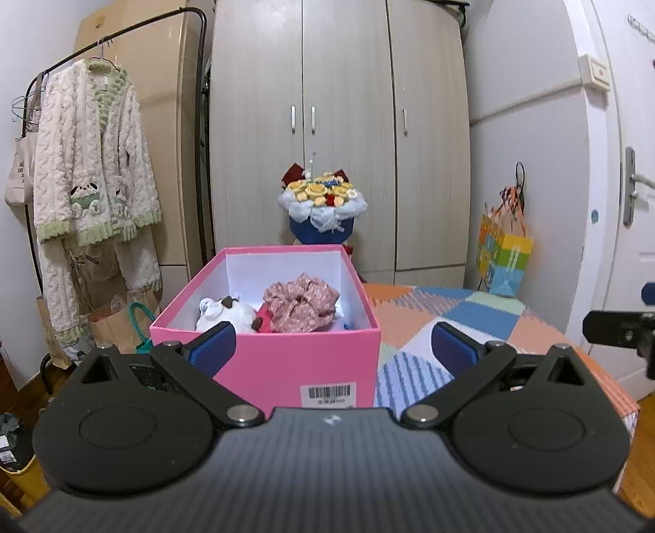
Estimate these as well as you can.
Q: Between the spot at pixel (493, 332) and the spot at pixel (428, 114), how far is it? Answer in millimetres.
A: About 958 millimetres
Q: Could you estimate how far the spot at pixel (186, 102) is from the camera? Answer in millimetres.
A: About 1096 millimetres
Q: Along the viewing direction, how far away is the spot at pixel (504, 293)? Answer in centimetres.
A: About 84.2 centimetres
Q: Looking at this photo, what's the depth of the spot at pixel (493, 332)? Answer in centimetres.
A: About 42.3 centimetres
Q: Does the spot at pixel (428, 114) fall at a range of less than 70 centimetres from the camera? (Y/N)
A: N
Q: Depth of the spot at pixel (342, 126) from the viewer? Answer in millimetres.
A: About 1060 millimetres
